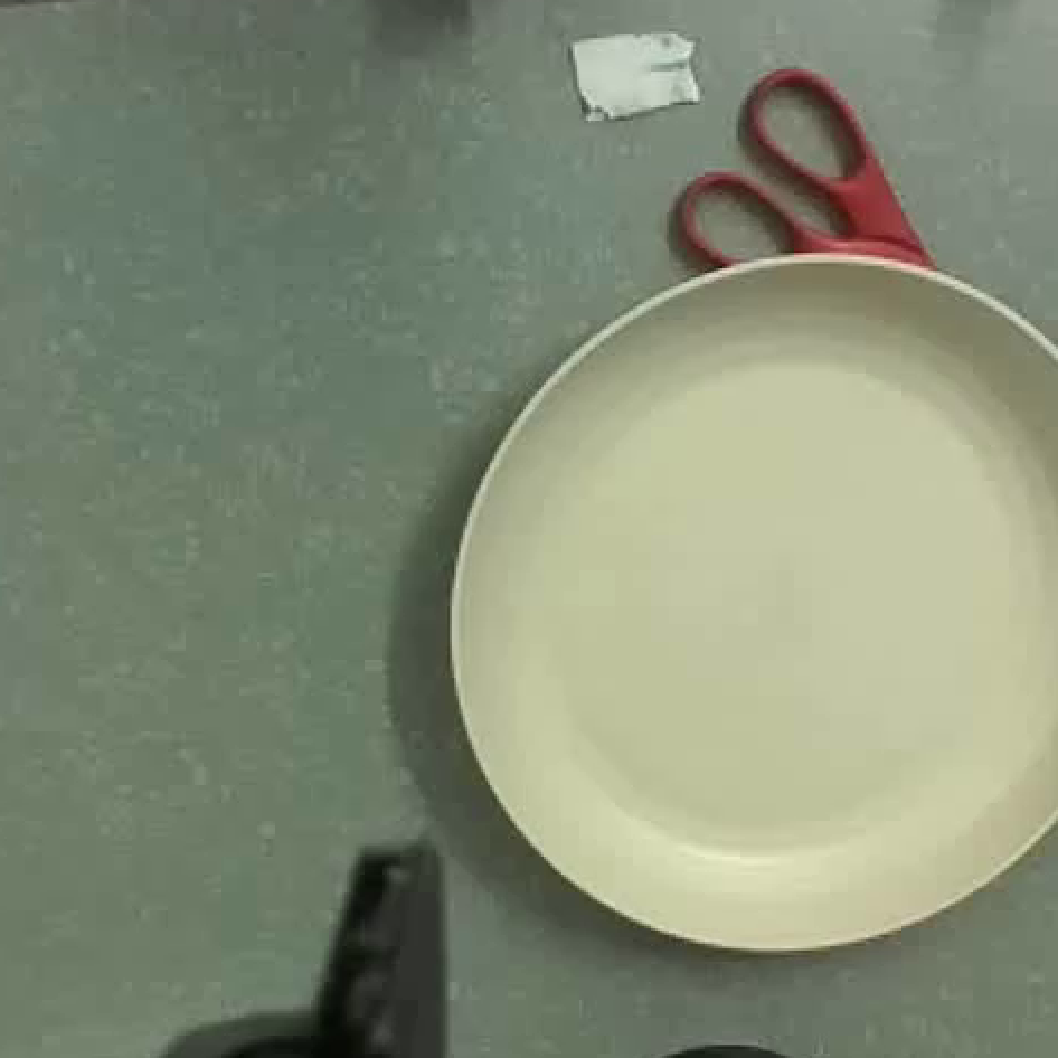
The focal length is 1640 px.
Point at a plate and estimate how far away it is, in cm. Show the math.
Position in the image: (806, 558)
Edge pixels: (800, 256), (800, 947)
Size in the image = 947 - 256 = 691 px
Actual size ≈ 25.1 cm
Depth = focal length · actual size / size in the image = 1640 · 25.1 / 691 = 59.6 cm
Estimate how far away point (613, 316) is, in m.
0.581
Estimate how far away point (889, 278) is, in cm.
56.0
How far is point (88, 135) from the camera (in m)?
0.547
